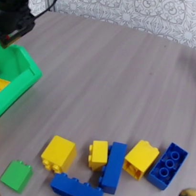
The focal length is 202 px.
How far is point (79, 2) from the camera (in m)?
0.65
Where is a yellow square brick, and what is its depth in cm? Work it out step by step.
Location: (58, 153)
Edge pixels: (45, 148), (72, 162)
Size in the image = sqrt((72 - 45)^2 + (162 - 148)^2) = 30 px
True size: about 4.2 cm
Depth = focal length * true size / size in the image = 202 * 4.2 / 30 = 28.3 cm
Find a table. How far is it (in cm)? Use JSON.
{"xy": [114, 64], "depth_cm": 42.5}
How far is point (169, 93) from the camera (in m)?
0.36
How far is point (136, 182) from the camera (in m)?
0.26
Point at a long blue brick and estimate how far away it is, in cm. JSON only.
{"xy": [76, 191], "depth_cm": 22.3}
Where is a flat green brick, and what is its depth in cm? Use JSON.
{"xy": [16, 175], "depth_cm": 25.5}
